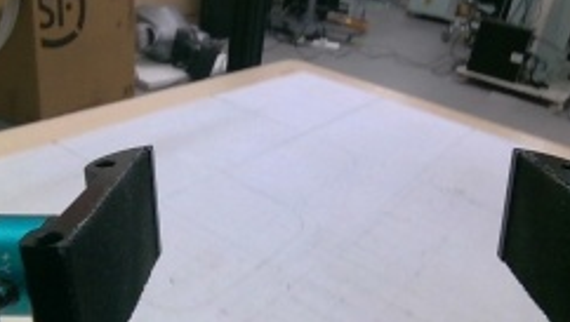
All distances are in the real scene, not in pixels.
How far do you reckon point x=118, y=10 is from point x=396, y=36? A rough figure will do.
309cm
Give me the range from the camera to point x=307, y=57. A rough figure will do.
337cm
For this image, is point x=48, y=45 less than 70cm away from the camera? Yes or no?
No
